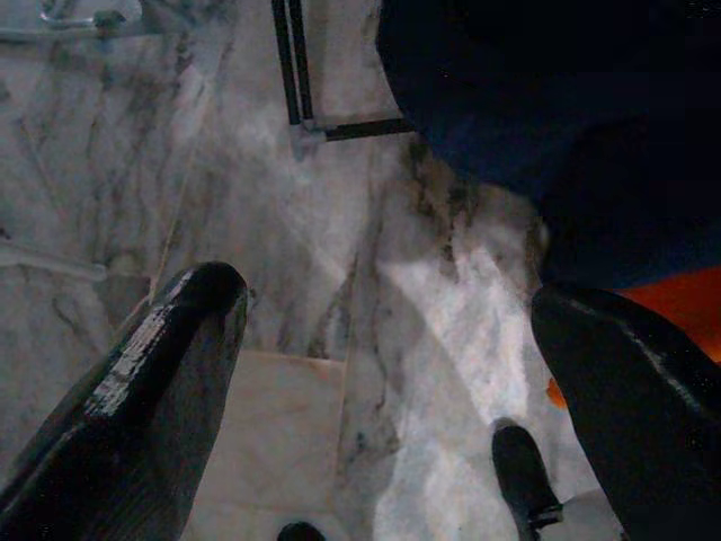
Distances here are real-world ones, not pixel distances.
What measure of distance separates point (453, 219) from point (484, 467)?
376 mm

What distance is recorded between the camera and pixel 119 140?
77.5cm

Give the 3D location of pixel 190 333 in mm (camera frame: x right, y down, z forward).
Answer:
(-26, 10, 70)

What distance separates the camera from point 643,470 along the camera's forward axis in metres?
0.07

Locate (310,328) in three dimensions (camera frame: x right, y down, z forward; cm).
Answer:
(-7.9, 8.9, 68.1)

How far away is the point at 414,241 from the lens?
0.73 metres

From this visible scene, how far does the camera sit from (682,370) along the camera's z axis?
0.210ft

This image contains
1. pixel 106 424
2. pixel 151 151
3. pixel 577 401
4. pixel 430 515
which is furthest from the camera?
pixel 151 151

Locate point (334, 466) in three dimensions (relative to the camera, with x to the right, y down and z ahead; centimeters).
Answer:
(-4.1, 27.1, 62.6)

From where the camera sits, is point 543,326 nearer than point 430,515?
Yes

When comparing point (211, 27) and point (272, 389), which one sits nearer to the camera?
point (272, 389)

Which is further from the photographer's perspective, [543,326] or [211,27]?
[211,27]

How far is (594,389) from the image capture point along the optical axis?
8.1 cm

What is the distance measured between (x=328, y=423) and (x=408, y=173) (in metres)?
0.42

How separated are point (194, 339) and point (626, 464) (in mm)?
71

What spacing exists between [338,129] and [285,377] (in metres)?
0.40

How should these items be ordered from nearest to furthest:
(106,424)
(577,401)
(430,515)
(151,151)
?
(106,424)
(577,401)
(430,515)
(151,151)

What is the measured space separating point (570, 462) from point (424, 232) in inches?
15.58

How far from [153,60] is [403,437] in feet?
2.57

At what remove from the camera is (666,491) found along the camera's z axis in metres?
0.07

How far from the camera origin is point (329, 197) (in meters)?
0.75

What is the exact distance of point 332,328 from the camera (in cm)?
68.3

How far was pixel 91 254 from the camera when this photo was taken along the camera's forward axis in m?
0.71
